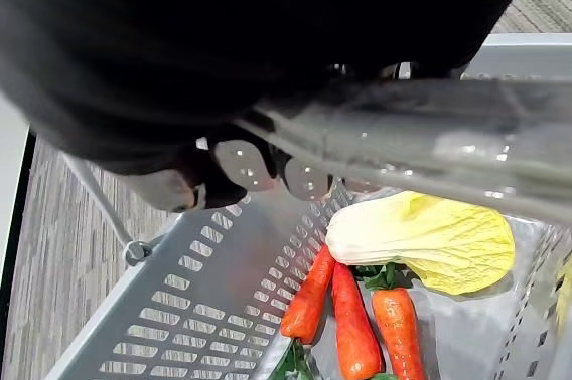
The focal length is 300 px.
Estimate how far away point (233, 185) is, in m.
0.096
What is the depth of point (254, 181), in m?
0.090
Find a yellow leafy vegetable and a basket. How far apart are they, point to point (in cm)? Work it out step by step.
Yellow leafy vegetable: at (457, 243), depth ≈ 26.8 cm
Basket: at (173, 358), depth ≈ 26.0 cm
Gap across the image ≈ 26.5 cm
Depth gap = 26.8 − 26.0 = 0.8 cm
Straight-line distance = √(gap across the image² + depth gap²) = √(26.5² + 0.8²) = 26.5 cm
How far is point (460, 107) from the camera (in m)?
0.052
